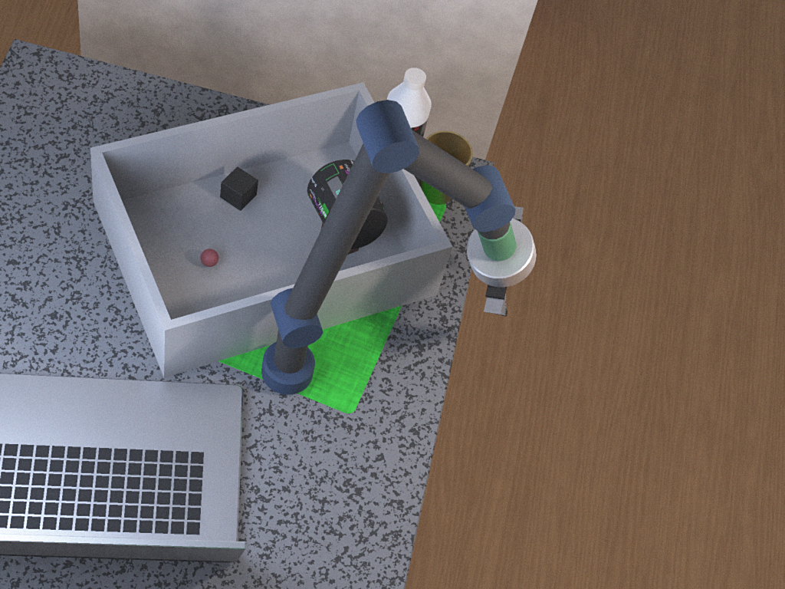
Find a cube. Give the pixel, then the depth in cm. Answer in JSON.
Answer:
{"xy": [238, 189], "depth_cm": 192.5}

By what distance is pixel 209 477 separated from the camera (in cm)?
171.2

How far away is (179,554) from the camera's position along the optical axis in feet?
5.133

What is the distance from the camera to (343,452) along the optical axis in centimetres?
177.2

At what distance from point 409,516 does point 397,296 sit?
0.313m

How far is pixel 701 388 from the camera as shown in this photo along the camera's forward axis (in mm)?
2710

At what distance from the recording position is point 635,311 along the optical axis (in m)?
2.787

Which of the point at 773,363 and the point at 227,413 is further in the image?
the point at 773,363

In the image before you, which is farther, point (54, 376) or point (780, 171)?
point (780, 171)

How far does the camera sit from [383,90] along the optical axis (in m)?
2.433

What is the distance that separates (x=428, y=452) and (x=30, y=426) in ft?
1.662

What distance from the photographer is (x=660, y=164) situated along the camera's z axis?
3012 millimetres

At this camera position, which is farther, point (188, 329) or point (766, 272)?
point (766, 272)

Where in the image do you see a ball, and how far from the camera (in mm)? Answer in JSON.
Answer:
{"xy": [209, 258], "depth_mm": 1872}

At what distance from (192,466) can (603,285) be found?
1311 millimetres

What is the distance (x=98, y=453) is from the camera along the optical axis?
1706 millimetres

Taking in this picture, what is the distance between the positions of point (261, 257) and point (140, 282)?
21.4 cm

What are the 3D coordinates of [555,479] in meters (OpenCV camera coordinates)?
(0.303, 0.344, 2.552)

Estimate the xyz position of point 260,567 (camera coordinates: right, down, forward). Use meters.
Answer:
(-0.161, 0.332, 1.671)
